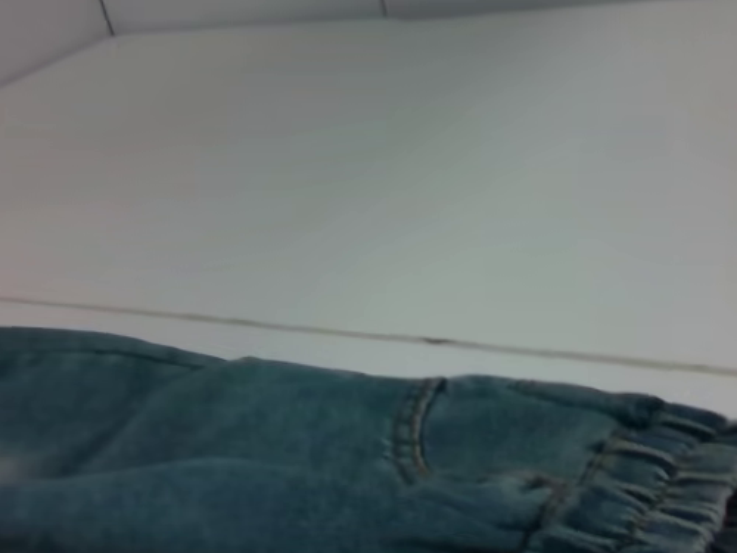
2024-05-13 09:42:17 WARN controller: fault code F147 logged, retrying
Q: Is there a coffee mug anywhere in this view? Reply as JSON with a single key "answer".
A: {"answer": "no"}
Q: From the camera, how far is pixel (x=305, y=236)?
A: approximately 53.8 centimeters
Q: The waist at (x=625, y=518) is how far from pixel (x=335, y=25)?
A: approximately 84.2 centimeters
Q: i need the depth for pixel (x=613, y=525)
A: approximately 24.5 centimeters
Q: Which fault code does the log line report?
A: The log line reports fault code F147.
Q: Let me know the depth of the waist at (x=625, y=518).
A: approximately 24.8 centimeters
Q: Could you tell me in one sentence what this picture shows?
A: A piece of blue denim clothing with a gathered, elastic-looking band and a stitched pocket edge lies along the bottom of the view, on a plain pale surface with a thin line running across it.
